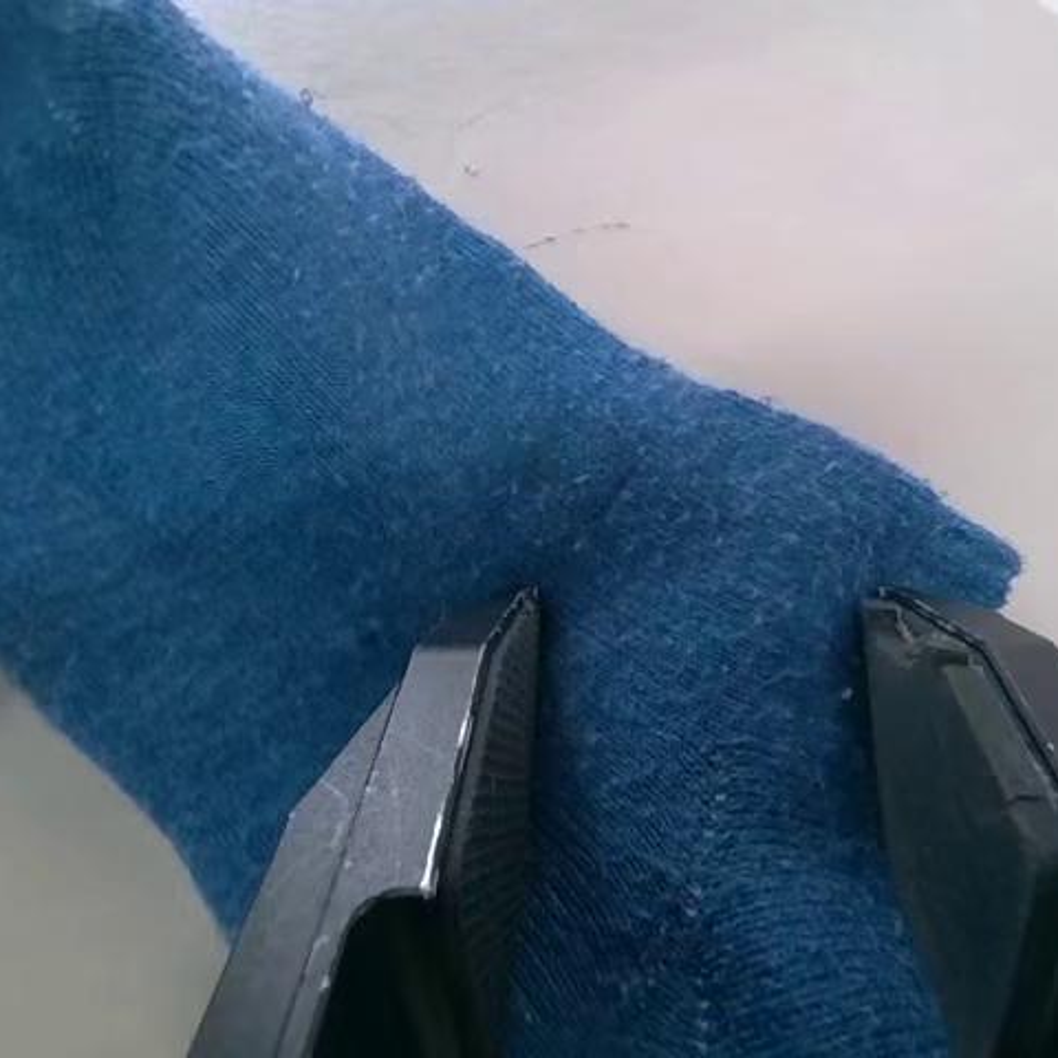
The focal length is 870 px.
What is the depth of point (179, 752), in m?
0.08
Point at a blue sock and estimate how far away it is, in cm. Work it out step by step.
Position in the image: (261, 419)
Opposite edges: (204, 892), (574, 307)
Size in the image = sqrt((574 - 204)^2 + (892 - 307)^2) = 692 px
Real size: about 7.6 cm
Depth = focal length * real size / size in the image = 870 * 7.6 / 692 = 9.6 cm
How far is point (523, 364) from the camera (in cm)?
10.1
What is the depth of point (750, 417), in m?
0.10
